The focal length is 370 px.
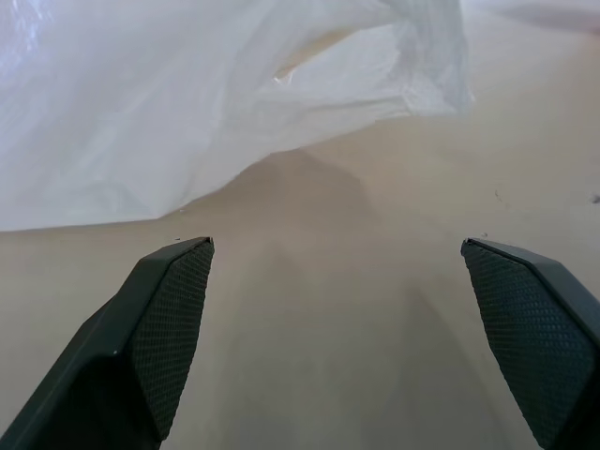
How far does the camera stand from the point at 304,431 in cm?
9.0

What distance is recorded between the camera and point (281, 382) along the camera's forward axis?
3.85 inches

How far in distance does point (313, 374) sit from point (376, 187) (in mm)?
85

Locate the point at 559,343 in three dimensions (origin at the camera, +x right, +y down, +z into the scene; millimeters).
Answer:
(45, 20, 64)

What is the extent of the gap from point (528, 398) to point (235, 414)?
0.07 metres

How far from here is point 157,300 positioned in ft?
0.22

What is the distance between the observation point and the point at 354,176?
0.16m

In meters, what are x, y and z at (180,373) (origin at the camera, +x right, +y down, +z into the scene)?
(-0.026, 0.031, 0.078)

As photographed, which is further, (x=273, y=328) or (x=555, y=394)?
(x=273, y=328)

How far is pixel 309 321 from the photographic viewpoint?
0.11 m

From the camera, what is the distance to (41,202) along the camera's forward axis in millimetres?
136

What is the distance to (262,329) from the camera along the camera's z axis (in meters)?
0.11

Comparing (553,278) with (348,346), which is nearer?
(553,278)

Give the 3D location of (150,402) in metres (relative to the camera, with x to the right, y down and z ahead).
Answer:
(-0.026, 0.030, 0.063)

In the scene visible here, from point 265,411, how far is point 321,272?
47 millimetres

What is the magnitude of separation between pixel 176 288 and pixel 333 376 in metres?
0.05

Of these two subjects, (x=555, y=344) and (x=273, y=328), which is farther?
(x=273, y=328)

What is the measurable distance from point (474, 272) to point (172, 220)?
4.21 inches

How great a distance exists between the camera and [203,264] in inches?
3.73

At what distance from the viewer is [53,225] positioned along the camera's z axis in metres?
0.14

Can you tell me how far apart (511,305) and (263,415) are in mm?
63
